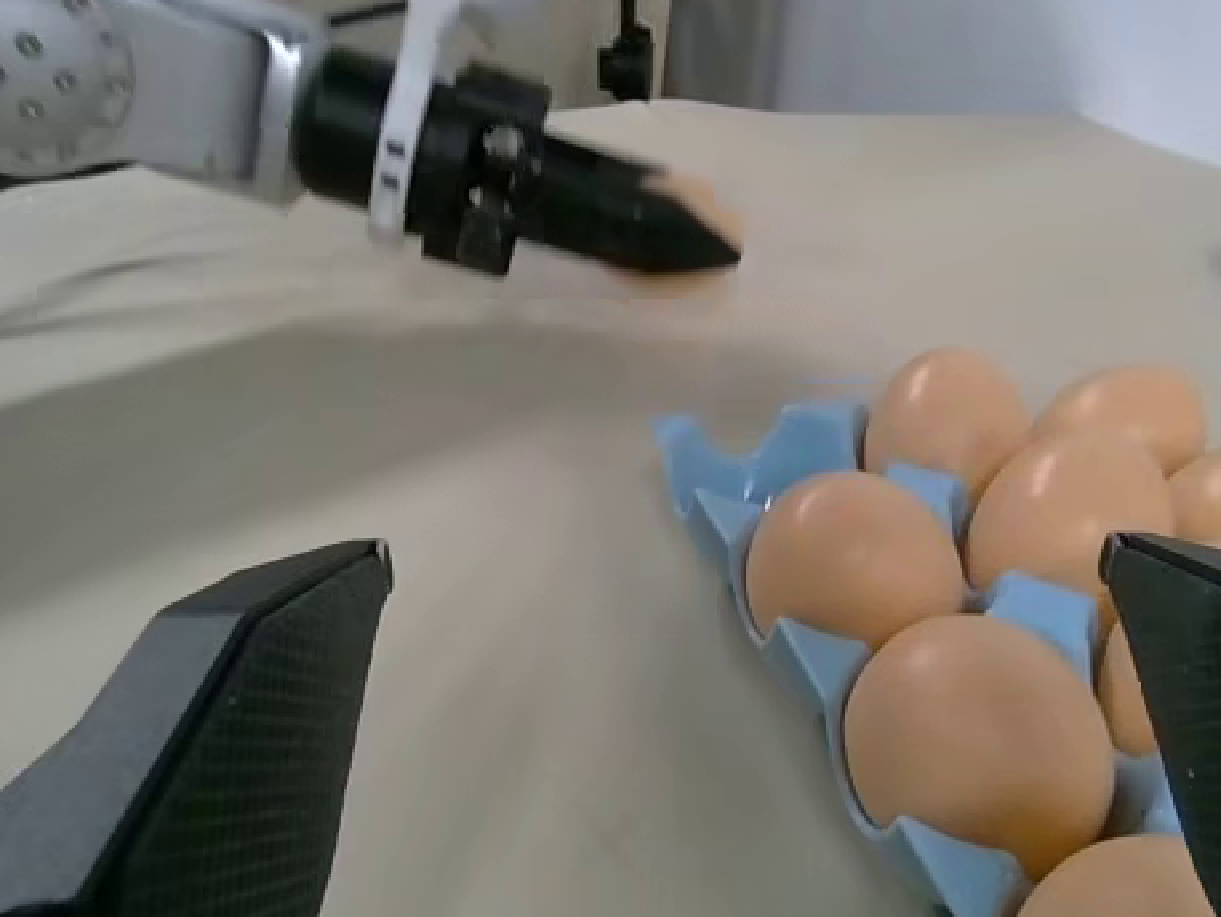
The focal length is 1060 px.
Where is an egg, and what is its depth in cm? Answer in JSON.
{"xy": [977, 739], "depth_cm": 16.3}
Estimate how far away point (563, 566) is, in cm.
25.6
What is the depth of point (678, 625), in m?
0.241
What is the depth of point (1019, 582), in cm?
20.6
